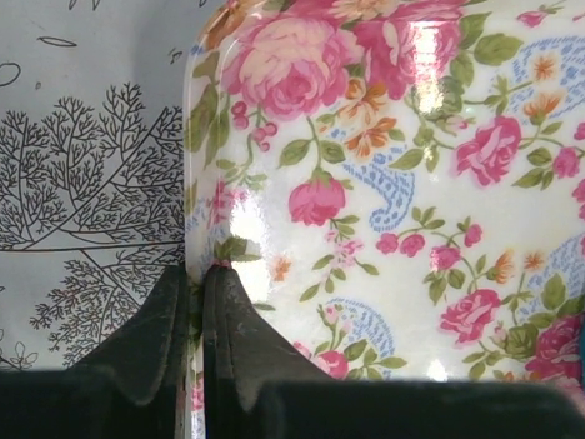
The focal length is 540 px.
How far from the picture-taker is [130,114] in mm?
131

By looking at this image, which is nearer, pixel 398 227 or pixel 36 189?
pixel 36 189

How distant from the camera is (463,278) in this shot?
17.3cm

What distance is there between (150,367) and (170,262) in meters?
0.08

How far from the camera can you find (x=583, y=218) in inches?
6.91

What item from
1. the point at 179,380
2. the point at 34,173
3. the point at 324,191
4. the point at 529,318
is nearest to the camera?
the point at 179,380

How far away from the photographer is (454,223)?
16.5 centimetres

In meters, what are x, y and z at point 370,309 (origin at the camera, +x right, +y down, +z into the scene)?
(0.023, 0.027, 0.169)

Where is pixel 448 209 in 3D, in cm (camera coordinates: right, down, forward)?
(4.4, -0.3, 16.3)

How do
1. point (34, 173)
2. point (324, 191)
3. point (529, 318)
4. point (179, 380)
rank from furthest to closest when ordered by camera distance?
point (529, 318)
point (324, 191)
point (34, 173)
point (179, 380)

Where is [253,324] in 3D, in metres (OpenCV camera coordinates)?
(-0.008, 0.019, 0.098)

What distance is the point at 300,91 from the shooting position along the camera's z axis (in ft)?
0.46

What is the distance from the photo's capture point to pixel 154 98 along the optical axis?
5.15 inches

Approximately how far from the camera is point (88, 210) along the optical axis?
137 mm

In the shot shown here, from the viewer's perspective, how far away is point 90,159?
132mm

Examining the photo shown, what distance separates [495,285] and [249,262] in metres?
0.08

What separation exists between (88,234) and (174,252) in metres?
0.02

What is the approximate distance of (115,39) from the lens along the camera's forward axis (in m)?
0.12

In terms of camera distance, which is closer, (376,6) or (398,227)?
(376,6)

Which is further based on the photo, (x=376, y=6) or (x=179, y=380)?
(x=376, y=6)

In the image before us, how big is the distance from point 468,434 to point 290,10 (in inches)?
4.59

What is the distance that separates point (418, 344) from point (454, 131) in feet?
0.22

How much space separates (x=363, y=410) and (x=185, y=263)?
0.12m
